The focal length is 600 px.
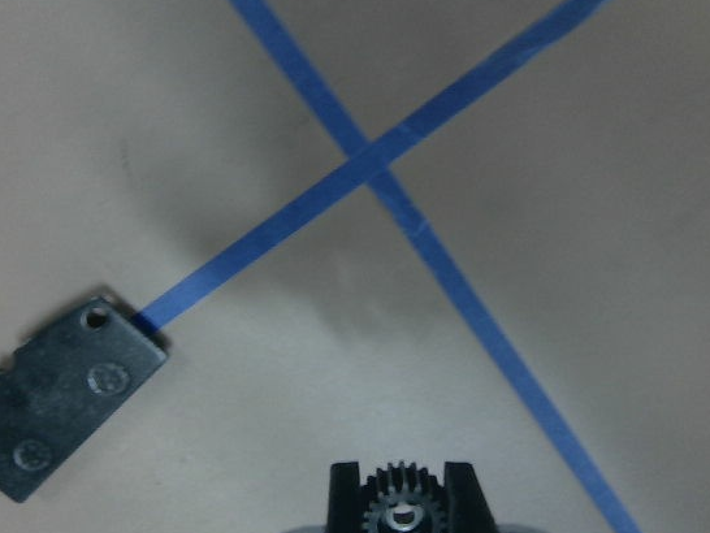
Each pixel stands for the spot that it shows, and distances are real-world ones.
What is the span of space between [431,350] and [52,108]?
0.16 metres

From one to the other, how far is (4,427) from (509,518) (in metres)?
0.21

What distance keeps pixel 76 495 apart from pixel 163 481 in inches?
1.41

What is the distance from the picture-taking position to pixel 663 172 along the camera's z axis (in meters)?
0.23

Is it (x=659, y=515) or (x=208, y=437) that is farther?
(x=659, y=515)

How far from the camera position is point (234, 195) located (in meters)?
0.22

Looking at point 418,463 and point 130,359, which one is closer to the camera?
point 130,359

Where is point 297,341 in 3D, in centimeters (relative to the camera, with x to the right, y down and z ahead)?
(-2.3, 2.9, 23.3)

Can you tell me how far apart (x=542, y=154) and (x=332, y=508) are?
0.15 meters

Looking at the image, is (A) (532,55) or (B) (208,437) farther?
(B) (208,437)

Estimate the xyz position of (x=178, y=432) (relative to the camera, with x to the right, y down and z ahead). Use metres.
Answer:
(-0.070, 0.066, 0.239)

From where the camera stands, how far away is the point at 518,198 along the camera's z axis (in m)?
0.23

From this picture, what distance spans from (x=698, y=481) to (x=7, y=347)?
29.2 centimetres

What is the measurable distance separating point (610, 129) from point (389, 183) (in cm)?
8.4

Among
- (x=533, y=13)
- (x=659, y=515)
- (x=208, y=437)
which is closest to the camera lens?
(x=533, y=13)

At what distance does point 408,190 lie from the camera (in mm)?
222

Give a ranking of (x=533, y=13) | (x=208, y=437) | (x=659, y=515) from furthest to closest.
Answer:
(x=659, y=515)
(x=208, y=437)
(x=533, y=13)

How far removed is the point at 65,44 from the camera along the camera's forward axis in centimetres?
20.3

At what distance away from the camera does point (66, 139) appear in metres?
0.21

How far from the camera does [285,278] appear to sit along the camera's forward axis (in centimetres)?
22.7

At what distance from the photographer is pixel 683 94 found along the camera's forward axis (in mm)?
221

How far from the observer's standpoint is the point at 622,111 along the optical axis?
0.22m

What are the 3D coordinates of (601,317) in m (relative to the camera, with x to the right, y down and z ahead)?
(0.098, 0.021, 0.239)
